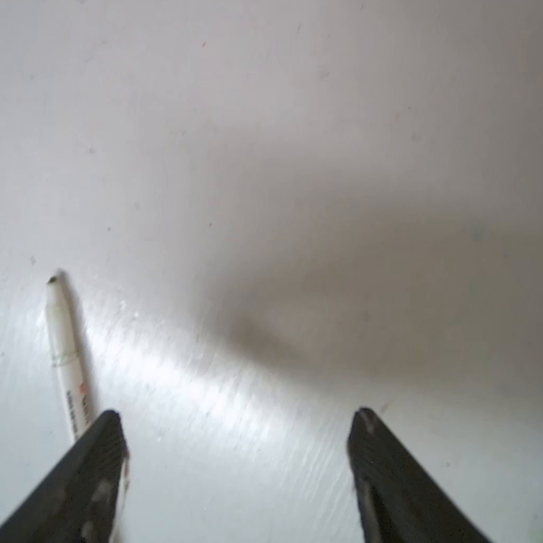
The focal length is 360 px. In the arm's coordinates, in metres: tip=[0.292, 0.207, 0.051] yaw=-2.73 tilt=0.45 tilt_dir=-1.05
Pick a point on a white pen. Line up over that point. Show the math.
White pen: pixel (67, 370)
Spot straight below the gripper: (237, 368)
Error right in the image ≈ -0.068 m
Error up in the image ≈ -0.002 m
Image right, in the arm's axes = (cos(yaw), sin(yaw)) = (cos(-2.73), sin(-2.73)) = (-0.916, -0.400)
Image up, in the arm's axes = (-sin(yaw), cos(yaw)) = (0.400, -0.916)
Move = error right × image right + error up × image up = -0.068 × (-0.916, -0.400) + (-0.002) × (0.400, -0.916) = (0.061, 0.029) m
Target = tip + move = (0.292, 0.207) + (0.061, 0.029) = (0.353, 0.236) m
Distance to move = √(0.061² + 0.029²) = 0.068 m
Lined up before the move (within 0.02 m)? 0.068 ≥ 0.02, so no
